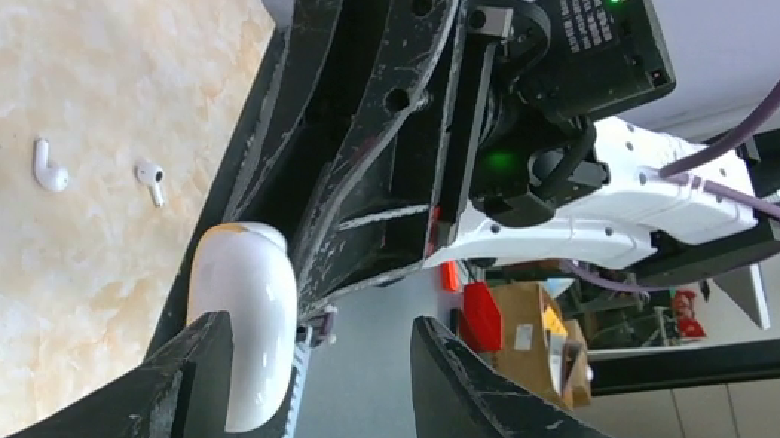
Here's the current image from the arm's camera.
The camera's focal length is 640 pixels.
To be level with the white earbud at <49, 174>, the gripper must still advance 7.3 inches.
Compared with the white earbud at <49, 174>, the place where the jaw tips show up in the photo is lower.
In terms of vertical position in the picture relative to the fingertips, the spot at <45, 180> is further up.
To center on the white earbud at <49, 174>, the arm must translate left.
